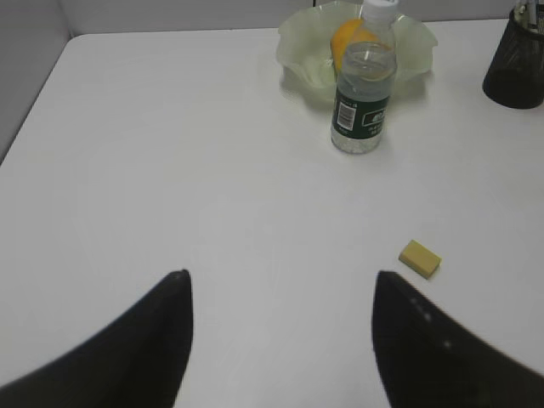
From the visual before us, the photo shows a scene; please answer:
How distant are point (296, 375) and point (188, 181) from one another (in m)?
0.234

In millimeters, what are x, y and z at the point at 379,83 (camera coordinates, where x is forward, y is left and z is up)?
(418, -107, 106)

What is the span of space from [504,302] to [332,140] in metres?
0.242

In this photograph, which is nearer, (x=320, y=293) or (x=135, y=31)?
(x=320, y=293)

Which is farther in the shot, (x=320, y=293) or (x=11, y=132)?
(x=11, y=132)

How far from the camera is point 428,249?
1.307 ft

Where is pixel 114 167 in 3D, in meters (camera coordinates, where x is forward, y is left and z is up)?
(0.478, 0.180, 0.025)

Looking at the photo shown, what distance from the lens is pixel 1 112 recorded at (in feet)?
1.608

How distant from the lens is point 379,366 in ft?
0.373

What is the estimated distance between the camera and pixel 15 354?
1.110 ft

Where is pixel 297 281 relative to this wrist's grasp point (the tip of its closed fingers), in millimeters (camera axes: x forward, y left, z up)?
(258, -20, -48)

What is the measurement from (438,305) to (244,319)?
0.166m

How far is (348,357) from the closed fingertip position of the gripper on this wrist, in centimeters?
24.1

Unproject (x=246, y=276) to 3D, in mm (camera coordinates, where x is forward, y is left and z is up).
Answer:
(382, 23, -80)

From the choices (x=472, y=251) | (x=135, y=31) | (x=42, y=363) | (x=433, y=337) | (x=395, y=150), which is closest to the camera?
(x=433, y=337)

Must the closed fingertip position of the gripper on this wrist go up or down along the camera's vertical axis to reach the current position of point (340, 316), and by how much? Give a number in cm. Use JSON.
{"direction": "down", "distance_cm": 7.2}

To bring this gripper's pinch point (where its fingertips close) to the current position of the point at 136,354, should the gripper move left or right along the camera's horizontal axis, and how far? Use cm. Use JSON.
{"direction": "left", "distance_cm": 2.8}

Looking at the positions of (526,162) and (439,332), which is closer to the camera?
(439,332)

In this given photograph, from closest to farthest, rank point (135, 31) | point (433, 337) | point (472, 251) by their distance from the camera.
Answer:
point (433, 337) → point (472, 251) → point (135, 31)

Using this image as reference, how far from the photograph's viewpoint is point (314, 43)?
24.08 inches

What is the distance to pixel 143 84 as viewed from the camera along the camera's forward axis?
0.587 meters

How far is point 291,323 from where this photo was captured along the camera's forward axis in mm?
352

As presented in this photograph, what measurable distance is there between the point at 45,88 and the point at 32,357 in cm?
38.7

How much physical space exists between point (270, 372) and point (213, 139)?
0.281 meters

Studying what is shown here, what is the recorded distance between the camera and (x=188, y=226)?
1.382 feet

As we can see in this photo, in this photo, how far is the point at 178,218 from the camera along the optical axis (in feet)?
1.406

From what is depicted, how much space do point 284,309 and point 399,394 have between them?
26.8cm
